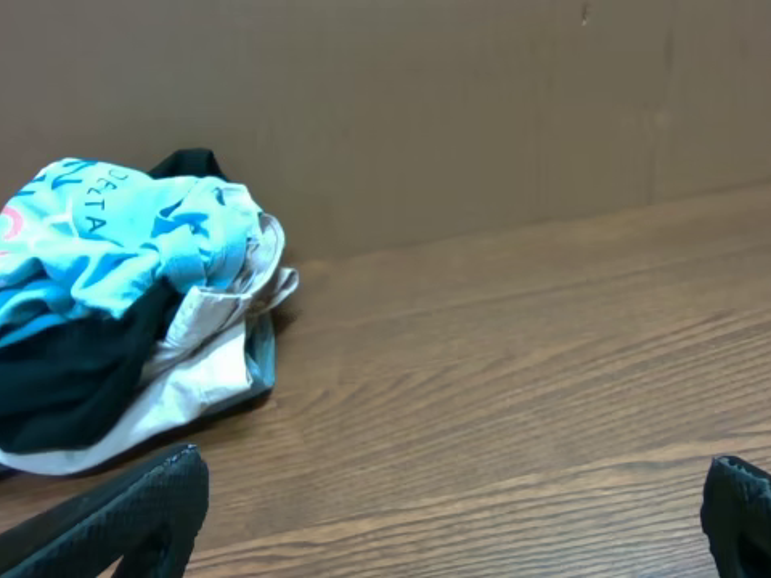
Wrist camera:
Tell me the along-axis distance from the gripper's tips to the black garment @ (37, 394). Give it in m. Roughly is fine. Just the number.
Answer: 0.18
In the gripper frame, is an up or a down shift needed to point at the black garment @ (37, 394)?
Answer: down
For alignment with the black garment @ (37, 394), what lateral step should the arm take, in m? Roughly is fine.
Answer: 0.25 left
